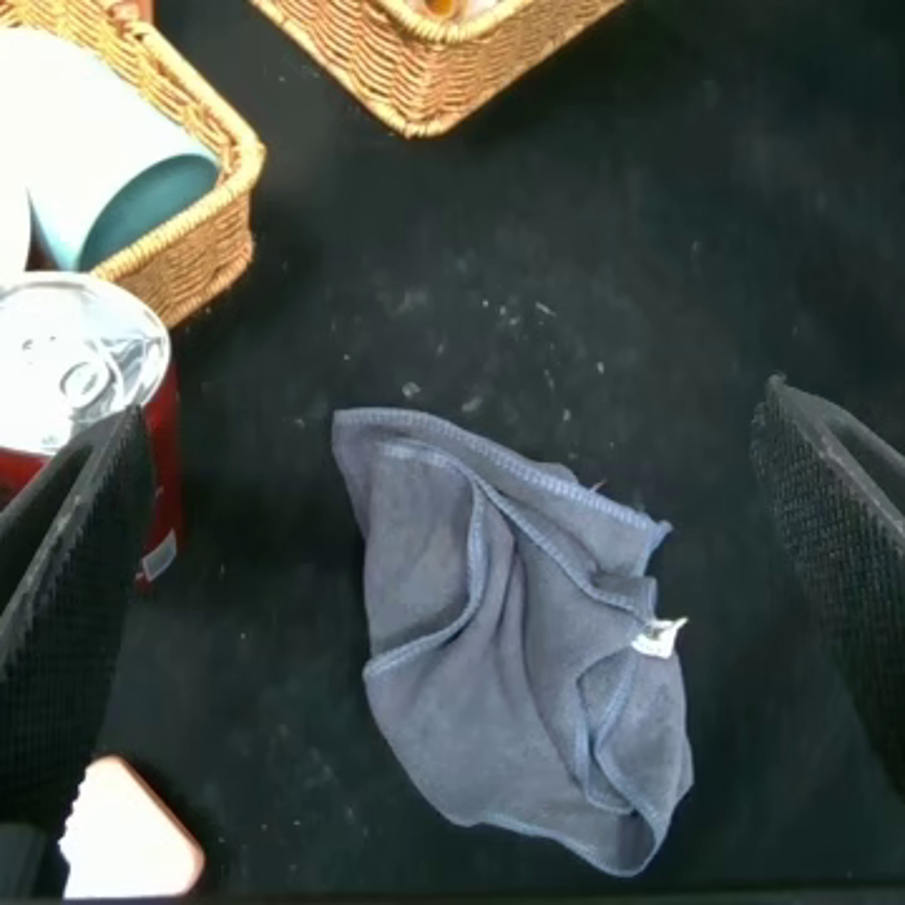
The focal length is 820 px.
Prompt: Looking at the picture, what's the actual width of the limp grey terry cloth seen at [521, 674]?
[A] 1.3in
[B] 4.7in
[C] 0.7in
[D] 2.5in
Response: [B] 4.7in

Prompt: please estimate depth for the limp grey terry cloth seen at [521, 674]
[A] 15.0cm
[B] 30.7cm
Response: [B] 30.7cm

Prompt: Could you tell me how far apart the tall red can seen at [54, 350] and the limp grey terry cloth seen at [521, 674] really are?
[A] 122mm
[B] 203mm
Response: [B] 203mm

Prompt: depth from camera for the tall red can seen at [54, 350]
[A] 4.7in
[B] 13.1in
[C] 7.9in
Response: [C] 7.9in

